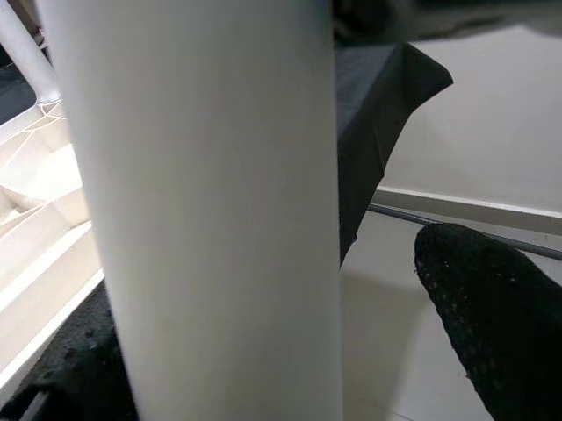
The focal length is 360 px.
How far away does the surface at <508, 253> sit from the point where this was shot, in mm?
76 mm.
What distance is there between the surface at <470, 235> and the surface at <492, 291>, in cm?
1.9 cm.
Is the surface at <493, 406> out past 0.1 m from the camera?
No.
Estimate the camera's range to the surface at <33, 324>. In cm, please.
20.8 cm.
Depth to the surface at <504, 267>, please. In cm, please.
7.1 cm.
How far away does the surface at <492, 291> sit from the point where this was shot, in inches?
2.7 in.
